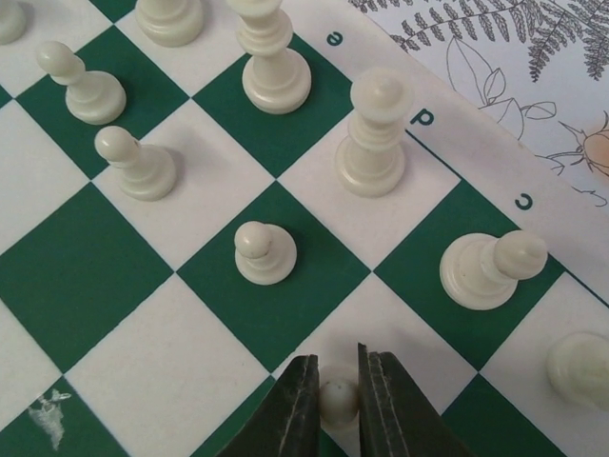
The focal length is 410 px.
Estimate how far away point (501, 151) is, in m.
0.118
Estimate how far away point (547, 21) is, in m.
0.131
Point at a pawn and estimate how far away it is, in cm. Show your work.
Location: (145, 162)
Endpoints: (95, 147), (174, 186)
Size in pixels = √((174 − 95)² + (186 − 147)²) = 88 px
Physical size ≈ 2.3 cm
Distance from the camera = focal length × physical size ÷ size in pixels = 410 × 2.3 ÷ 88 = 10.7 cm
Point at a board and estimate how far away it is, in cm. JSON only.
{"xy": [113, 347], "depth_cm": 10.4}
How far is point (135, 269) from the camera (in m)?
0.109
